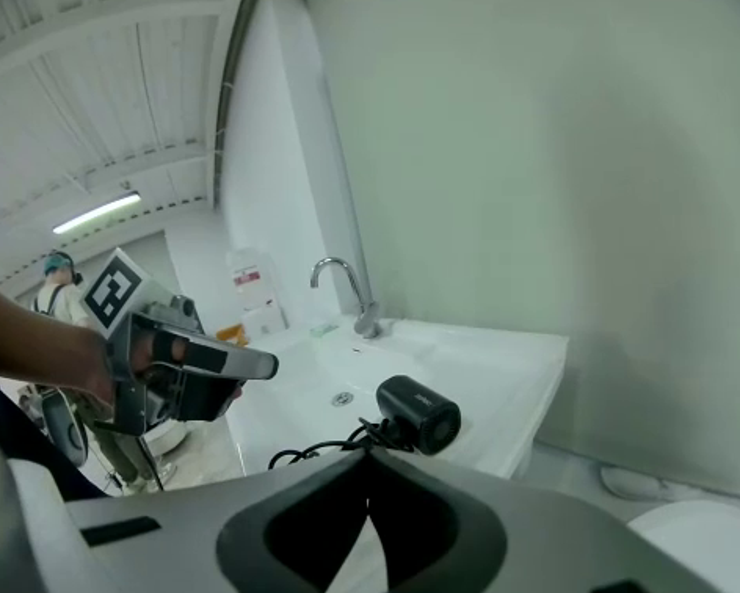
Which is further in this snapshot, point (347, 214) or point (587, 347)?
point (347, 214)

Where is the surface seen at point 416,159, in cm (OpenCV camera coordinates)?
(12.6, -38.4, 61.9)

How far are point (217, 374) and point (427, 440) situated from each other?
9.44 inches

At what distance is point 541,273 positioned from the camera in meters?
0.444

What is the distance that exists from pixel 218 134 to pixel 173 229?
2352 millimetres

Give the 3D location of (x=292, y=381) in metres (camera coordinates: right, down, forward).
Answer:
(-0.270, 0.290, 0.761)

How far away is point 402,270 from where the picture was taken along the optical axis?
2.594 feet

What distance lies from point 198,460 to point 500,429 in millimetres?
1968

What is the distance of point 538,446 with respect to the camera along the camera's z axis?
1.603 ft

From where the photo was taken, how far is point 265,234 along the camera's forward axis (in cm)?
147.5

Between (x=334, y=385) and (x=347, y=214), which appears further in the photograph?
(x=347, y=214)

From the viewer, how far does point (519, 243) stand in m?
0.468

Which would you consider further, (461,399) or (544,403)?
(461,399)

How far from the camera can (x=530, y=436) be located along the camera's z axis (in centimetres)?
22.6

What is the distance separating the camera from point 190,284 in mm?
3562

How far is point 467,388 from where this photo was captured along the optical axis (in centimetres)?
38.1

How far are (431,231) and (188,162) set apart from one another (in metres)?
3.040

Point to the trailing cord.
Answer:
[334, 443]
